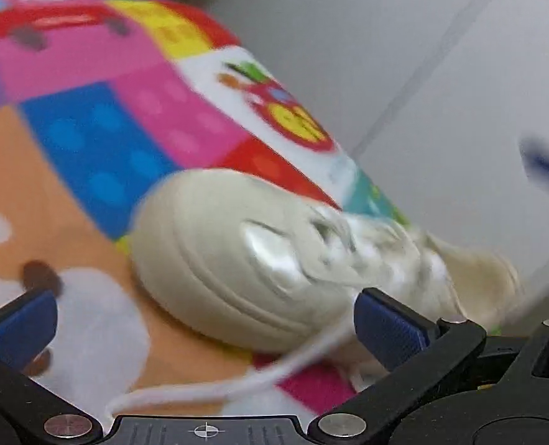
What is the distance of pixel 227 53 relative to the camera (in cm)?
47.6

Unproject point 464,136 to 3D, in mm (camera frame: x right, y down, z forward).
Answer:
(308, -129, 684)

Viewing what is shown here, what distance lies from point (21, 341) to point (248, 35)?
1.258 metres

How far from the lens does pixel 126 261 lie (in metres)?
0.228

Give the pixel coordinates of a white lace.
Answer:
[233, 388]

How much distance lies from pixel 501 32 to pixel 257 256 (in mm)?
645

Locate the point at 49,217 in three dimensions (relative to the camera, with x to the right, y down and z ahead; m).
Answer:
(-0.111, -0.001, 0.209)

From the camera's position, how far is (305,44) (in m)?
1.023

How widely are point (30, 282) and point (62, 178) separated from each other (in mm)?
69

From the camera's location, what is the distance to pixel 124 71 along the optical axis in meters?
0.319

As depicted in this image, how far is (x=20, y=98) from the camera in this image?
0.230 metres

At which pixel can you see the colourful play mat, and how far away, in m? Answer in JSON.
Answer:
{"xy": [78, 115], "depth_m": 0.260}

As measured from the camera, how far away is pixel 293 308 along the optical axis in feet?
0.674

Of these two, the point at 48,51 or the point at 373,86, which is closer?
the point at 48,51

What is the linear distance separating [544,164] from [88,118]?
0.279 meters

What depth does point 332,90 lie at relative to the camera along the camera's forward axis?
94.1 centimetres

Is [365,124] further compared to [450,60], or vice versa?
[365,124]

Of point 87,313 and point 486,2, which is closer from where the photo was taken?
point 87,313

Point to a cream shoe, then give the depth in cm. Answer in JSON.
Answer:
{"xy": [265, 264], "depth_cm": 19.8}

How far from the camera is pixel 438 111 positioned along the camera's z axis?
72.4 cm
